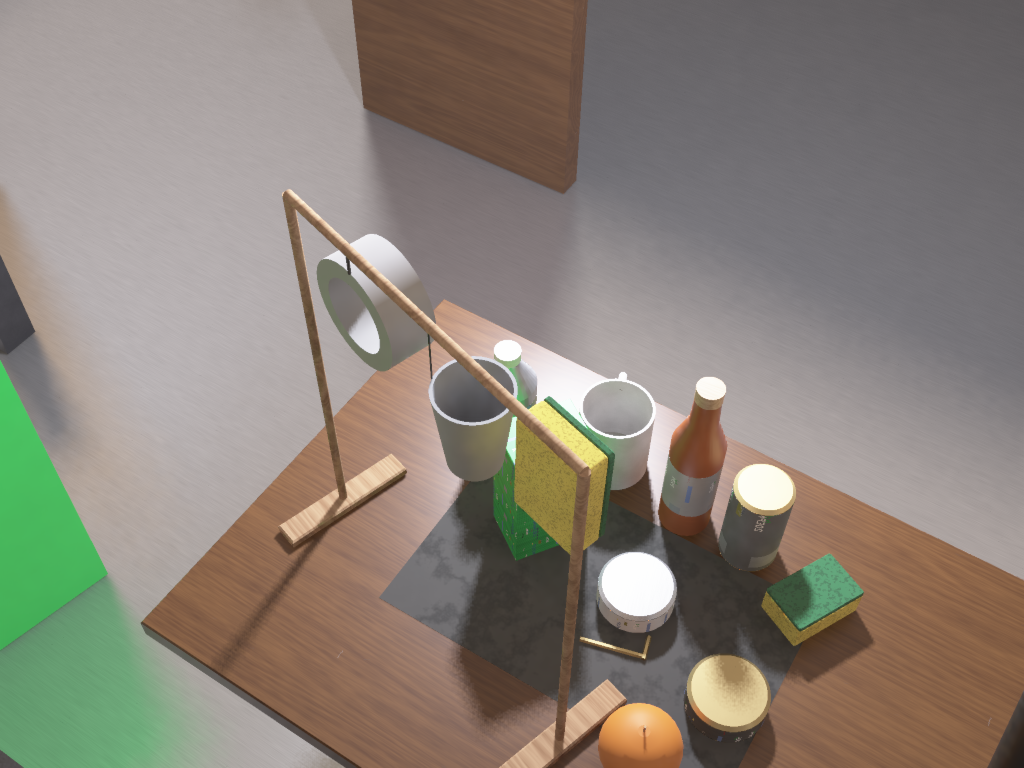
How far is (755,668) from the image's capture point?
47.70 inches

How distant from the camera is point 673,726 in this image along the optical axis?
114.2cm

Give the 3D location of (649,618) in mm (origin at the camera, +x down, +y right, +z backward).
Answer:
(248, 145, -1250)

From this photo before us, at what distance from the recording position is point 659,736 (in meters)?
1.12

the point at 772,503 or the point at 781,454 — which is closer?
the point at 772,503

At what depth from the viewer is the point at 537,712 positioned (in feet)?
3.99

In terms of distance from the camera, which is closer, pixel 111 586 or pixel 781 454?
pixel 111 586

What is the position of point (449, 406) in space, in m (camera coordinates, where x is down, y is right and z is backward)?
(0.019, -0.053, -1.005)

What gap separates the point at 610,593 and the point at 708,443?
0.633 ft

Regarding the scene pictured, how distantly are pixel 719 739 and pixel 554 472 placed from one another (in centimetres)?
47.0

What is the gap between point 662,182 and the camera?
9.783 feet

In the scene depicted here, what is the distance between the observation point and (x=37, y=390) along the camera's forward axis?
2.54 metres

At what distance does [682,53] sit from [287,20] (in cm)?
113.9

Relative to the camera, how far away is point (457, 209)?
2.91 metres

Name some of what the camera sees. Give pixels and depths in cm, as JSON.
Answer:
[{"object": "sponge", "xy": [557, 479], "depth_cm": 87.1}, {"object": "hex key", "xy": [619, 649], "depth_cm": 125.7}]

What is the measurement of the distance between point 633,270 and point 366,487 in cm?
152.8

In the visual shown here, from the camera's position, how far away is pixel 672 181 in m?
2.98
